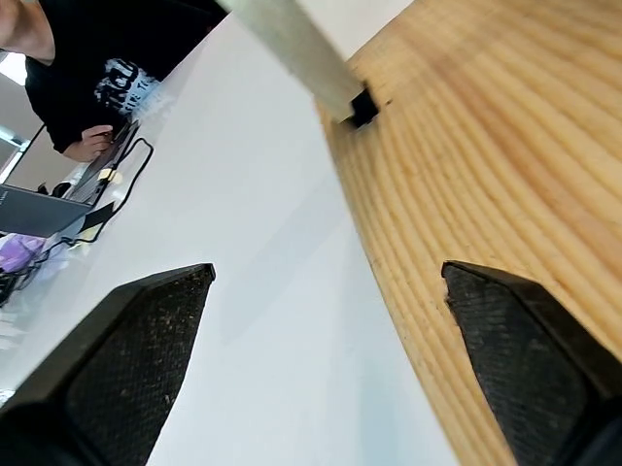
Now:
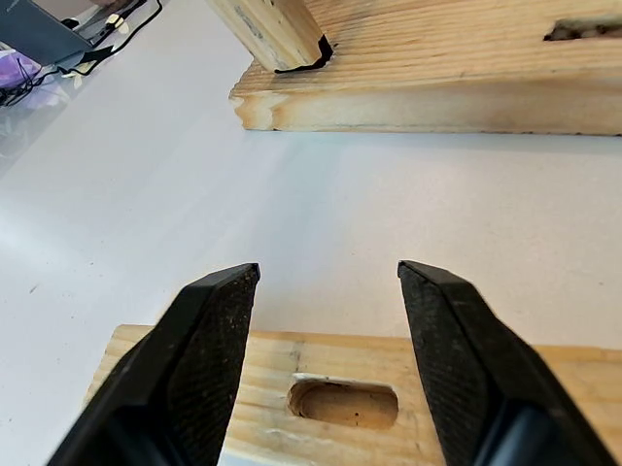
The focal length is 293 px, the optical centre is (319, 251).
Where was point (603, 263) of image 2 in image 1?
out of view
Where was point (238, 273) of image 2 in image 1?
on the gripper
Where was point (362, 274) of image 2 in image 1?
out of view
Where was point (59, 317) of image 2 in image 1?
out of view
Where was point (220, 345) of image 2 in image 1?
on the gripper
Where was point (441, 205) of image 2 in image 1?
out of view
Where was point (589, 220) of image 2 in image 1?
out of view
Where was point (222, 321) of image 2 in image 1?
on the gripper
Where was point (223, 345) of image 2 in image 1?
on the gripper
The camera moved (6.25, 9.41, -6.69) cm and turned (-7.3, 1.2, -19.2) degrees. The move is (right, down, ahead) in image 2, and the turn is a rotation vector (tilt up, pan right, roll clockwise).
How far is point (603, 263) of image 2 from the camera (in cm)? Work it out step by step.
In image 1: out of view, so can't triangulate
Depth by eye ~ 10.1 cm
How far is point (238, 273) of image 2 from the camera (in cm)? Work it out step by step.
In image 1: it moves with the camera, so can't triangulate
Depth by eye ~ 8.5 cm
